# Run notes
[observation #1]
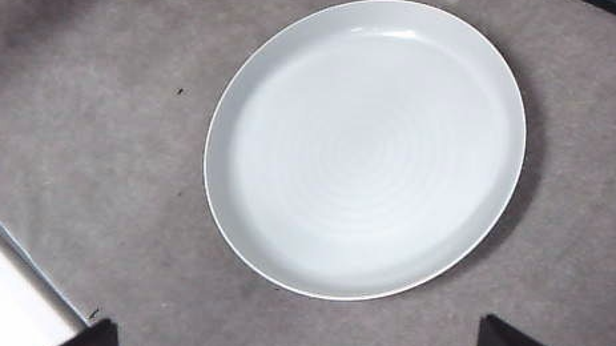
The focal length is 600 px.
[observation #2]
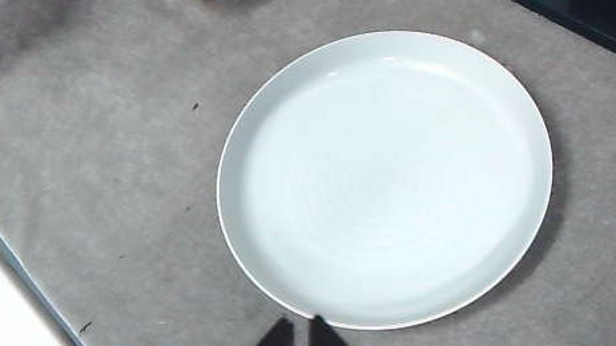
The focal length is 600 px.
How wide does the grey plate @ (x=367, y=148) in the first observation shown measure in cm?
18.5 cm

